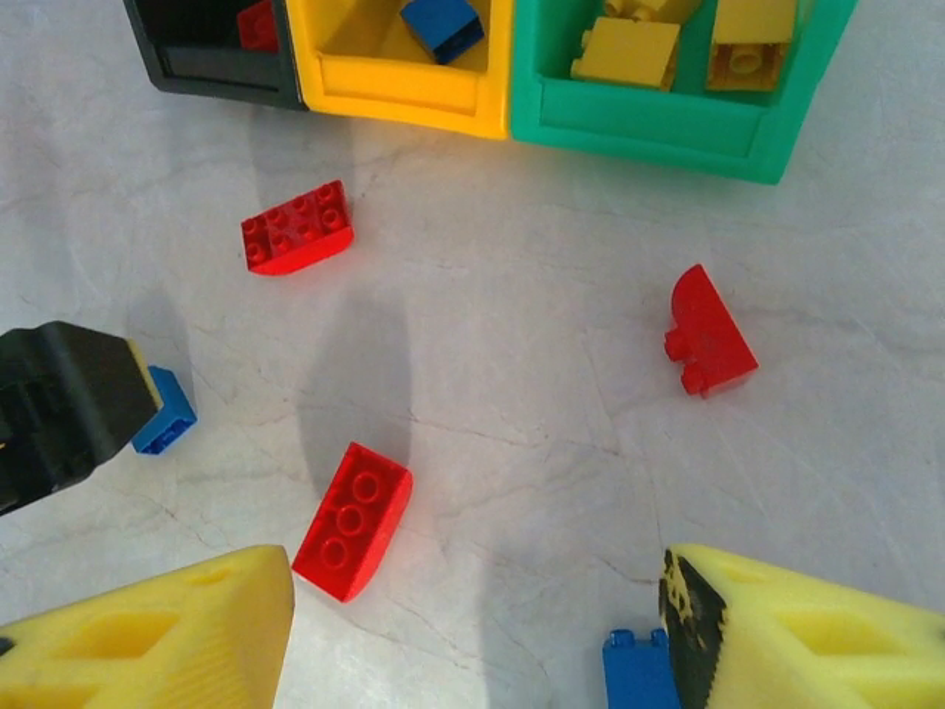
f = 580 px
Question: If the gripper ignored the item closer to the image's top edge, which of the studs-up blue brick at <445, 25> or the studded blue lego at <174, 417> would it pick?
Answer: the studded blue lego

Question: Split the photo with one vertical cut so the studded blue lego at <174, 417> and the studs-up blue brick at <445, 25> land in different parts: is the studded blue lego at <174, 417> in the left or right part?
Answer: left

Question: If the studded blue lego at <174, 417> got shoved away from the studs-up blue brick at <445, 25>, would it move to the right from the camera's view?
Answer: no

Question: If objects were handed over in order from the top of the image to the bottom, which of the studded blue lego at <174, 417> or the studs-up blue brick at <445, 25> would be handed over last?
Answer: the studded blue lego

